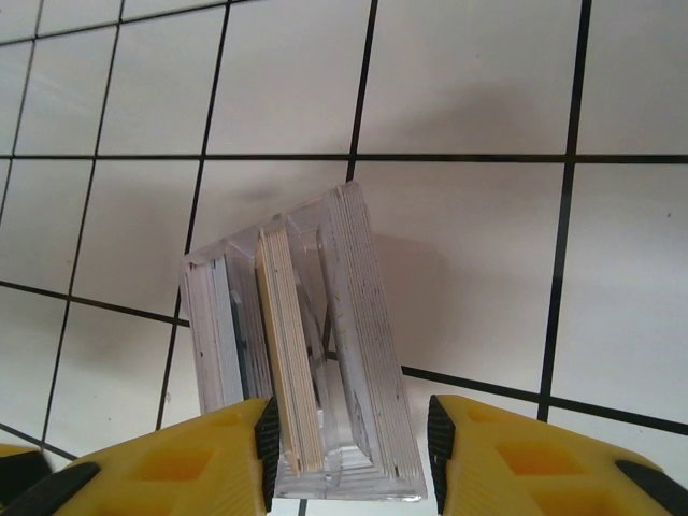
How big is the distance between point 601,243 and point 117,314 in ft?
0.894

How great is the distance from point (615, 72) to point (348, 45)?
12.7cm

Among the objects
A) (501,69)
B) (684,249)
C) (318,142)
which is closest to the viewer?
(684,249)

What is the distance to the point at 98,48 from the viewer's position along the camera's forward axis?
0.311 metres

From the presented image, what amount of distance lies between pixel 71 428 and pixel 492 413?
0.298 m

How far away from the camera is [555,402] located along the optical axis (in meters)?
0.169

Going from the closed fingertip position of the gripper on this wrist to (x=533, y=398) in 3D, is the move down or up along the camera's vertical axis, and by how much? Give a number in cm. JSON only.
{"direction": "down", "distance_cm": 2.1}

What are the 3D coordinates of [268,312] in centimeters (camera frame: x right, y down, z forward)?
(-2.8, 1.8, 15.6)

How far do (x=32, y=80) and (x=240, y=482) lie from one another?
15.90 inches

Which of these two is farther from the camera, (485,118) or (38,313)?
(38,313)

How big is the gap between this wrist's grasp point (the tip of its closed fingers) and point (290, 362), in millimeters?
58

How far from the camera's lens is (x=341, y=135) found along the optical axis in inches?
8.71

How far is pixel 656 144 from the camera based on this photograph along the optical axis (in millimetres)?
165

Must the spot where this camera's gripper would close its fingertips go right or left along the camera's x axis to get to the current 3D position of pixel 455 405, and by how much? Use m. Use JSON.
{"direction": "right", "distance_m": 0.020}

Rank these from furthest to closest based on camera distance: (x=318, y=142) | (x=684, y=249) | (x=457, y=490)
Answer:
(x=318, y=142), (x=684, y=249), (x=457, y=490)

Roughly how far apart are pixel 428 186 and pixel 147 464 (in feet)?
0.544

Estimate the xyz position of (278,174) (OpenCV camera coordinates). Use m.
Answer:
(-0.036, -0.048, 0.234)

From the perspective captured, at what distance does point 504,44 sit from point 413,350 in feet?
0.480

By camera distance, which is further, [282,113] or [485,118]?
[282,113]

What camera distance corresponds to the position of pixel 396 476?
120 millimetres

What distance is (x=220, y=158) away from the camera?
0.252 metres

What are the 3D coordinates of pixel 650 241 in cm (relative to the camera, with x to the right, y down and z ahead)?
(11.8, -0.8, 16.2)

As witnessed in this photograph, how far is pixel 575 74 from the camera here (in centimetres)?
18.0

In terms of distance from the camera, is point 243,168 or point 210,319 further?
point 243,168

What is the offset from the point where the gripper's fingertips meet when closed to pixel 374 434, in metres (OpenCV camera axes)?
(0.007, 0.017, 0.032)

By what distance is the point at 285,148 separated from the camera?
234 millimetres

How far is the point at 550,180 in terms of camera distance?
0.179 meters
